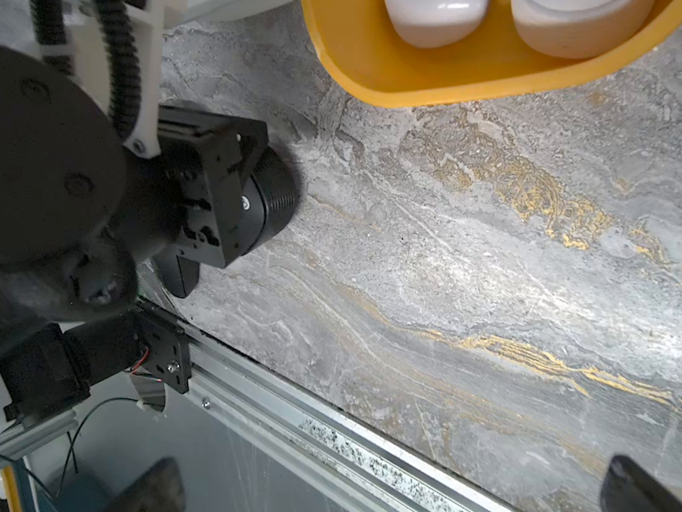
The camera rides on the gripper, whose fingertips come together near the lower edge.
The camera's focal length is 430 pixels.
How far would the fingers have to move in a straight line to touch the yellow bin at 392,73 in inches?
6.7 in.
